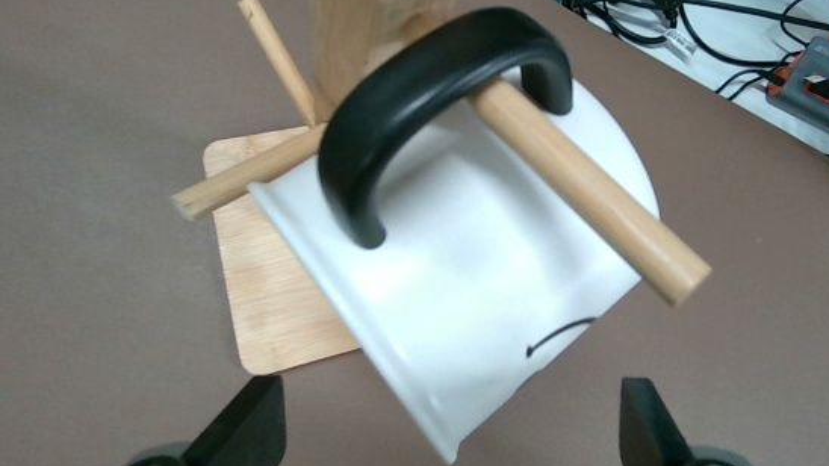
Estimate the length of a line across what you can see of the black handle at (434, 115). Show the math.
Actual span ~ 5.6 cm
Opposite edges: (325, 193), (550, 34)
Span in pixels = sqrt((550 - 325)**2 + (193 - 34)**2) = 276 px
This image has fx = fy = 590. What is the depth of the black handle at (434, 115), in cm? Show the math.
Distance from the camera = focal length * actual span / span in pixels = 590 * 5.6 / 276 = 12.0 cm
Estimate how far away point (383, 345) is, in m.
0.131
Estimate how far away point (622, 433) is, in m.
0.147
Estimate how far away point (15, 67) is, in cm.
39.1
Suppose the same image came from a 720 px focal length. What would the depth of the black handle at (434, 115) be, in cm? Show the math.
Distance from the camera = focal length * actual span / span in pixels = 720 * 5.6 / 276 = 14.6 cm
